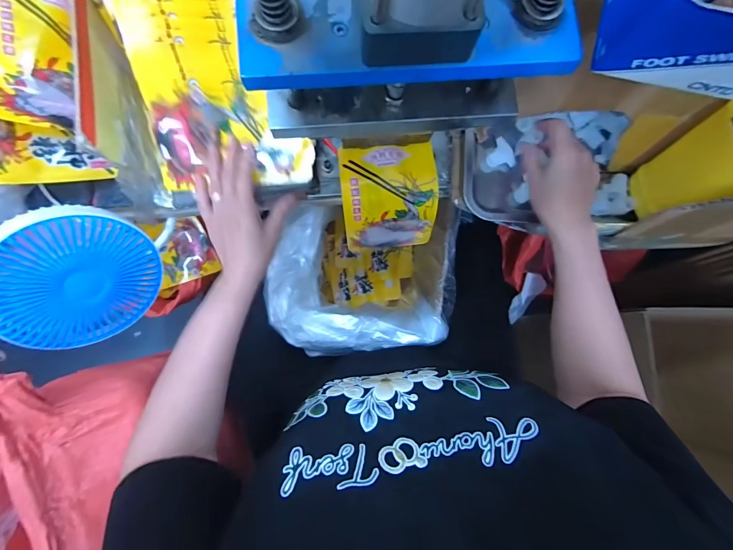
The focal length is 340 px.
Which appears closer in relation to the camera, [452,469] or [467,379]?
[452,469]

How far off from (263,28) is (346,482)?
31.1 centimetres

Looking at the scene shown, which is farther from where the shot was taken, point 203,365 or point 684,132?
point 684,132

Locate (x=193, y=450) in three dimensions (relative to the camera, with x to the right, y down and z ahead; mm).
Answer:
(-162, 164, 314)

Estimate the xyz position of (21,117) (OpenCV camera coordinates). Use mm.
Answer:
(-362, -165, 353)

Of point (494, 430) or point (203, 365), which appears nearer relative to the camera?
point (494, 430)

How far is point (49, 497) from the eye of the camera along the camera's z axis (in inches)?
12.61

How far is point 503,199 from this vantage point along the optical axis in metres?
0.473

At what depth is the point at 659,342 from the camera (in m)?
1.148

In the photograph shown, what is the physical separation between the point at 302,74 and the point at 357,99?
0.328ft

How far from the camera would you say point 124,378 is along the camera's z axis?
38.2 cm

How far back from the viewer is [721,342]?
3.181 feet

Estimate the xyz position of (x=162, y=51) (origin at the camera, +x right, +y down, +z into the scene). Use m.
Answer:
(-0.224, -0.245, 0.369)

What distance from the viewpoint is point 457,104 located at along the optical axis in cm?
31.6

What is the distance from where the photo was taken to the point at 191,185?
1.339 feet

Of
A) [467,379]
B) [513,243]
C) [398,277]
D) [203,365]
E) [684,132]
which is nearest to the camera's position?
[467,379]

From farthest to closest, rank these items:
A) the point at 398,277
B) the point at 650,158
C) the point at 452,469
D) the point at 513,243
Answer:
the point at 513,243
the point at 398,277
the point at 650,158
the point at 452,469

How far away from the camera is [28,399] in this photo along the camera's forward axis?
1.046 feet

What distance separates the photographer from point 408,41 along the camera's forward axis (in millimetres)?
208

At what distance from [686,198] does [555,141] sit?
0.528 ft

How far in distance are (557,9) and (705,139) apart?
264 mm

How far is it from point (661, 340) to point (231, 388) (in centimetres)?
135.7

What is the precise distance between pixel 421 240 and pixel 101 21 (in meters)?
0.468
